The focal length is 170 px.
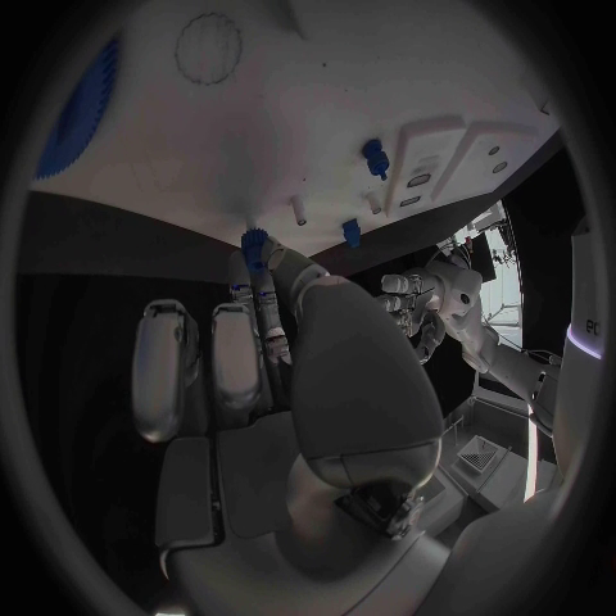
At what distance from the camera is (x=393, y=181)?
4.93 inches

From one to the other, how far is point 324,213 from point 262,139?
0.332 ft

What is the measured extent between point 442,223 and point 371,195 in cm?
28.6

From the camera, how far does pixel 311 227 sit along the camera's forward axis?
182mm

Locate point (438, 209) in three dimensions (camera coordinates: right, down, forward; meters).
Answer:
(0.221, -0.128, 0.216)

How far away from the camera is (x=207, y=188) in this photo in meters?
0.083

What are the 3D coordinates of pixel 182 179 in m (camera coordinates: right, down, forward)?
(-0.064, -0.055, 0.069)

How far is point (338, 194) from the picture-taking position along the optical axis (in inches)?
5.40

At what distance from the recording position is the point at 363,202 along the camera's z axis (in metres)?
0.159

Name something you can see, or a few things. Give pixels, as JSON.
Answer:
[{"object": "large blue gear", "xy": [76, 109]}]

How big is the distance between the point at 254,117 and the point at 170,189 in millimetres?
55

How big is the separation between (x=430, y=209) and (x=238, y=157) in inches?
10.84

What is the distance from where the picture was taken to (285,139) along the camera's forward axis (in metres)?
0.075

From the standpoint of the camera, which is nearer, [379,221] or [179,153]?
[179,153]

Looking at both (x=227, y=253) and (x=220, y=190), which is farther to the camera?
(x=227, y=253)

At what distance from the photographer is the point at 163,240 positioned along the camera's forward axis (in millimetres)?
107

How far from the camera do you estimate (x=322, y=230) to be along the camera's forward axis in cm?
19.8

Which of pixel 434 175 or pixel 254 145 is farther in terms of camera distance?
pixel 434 175
